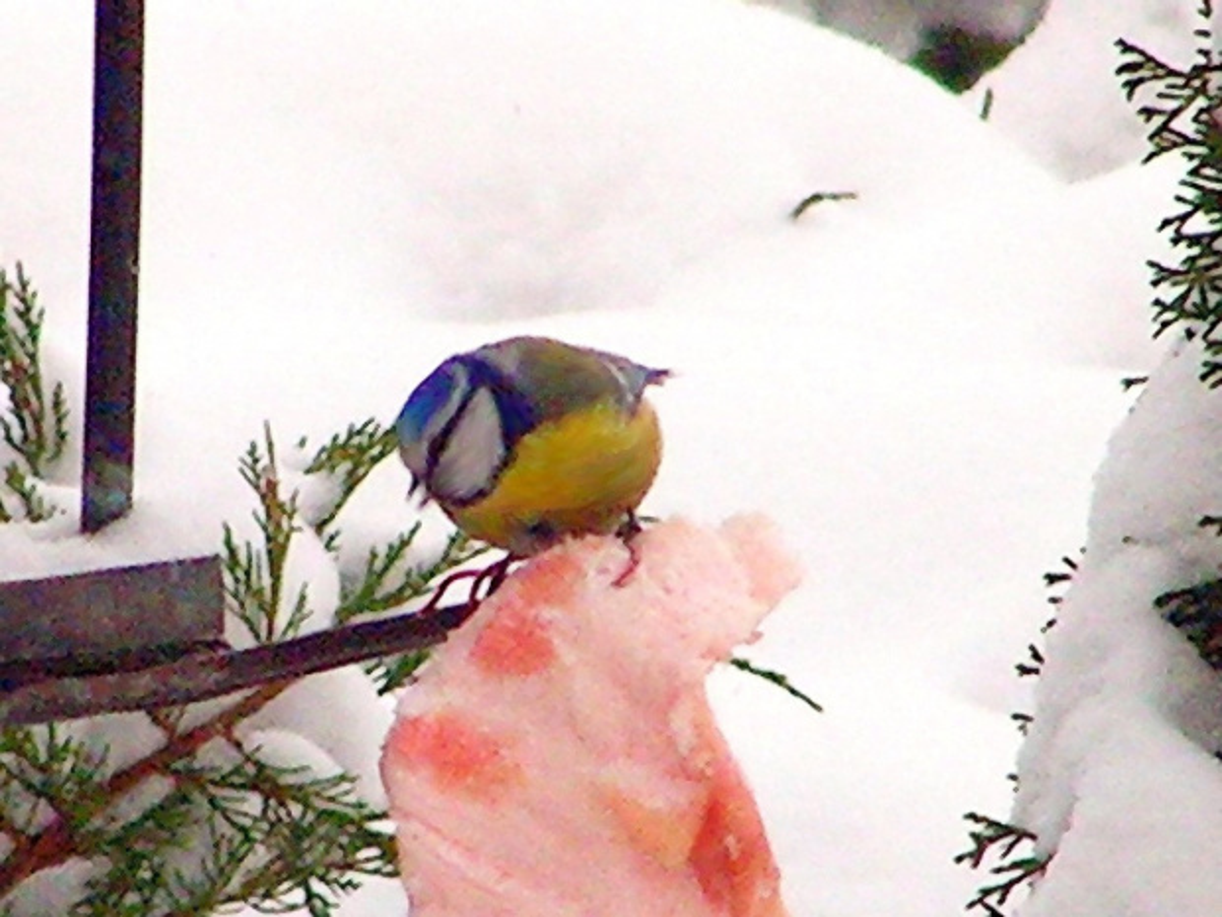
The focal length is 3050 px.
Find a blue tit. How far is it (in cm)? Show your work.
Pixel: (533, 440)
Opposite edges: (399, 442), (661, 438)
Span in the image = sqrt((661 - 399)^2 + (442 - 438)^2) = 262 px
Actual span ≈ 6.3 cm
Distance from the camera = focal length * actual span / span in the image = 3050 * 6.3 / 262 = 73.3 cm
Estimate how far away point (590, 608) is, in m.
0.609
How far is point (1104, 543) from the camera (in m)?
0.666
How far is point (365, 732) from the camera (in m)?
0.777
